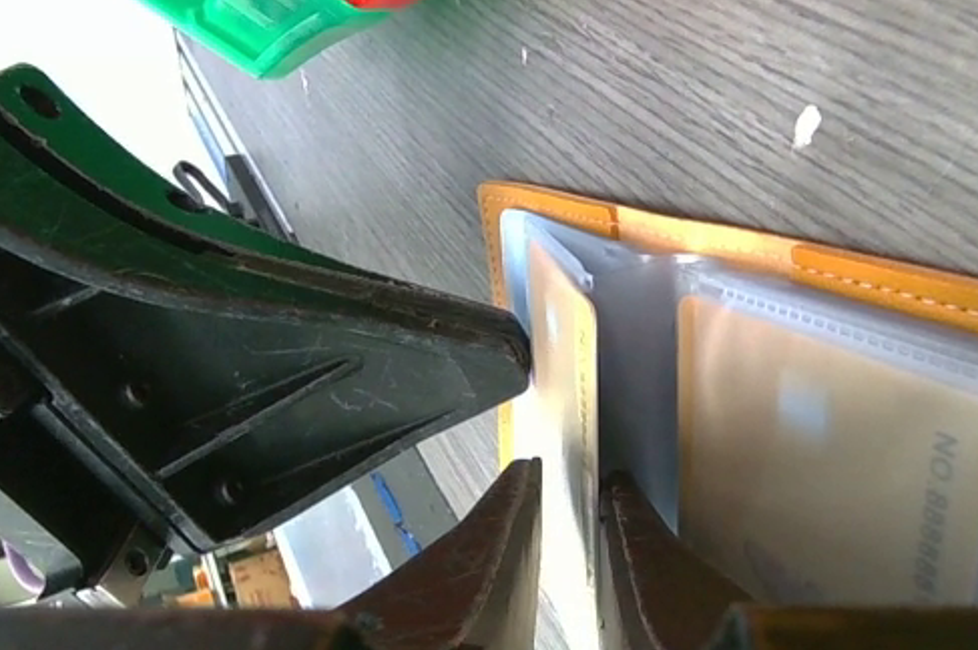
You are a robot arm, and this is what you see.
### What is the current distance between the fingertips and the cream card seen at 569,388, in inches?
About 0.7 inches.

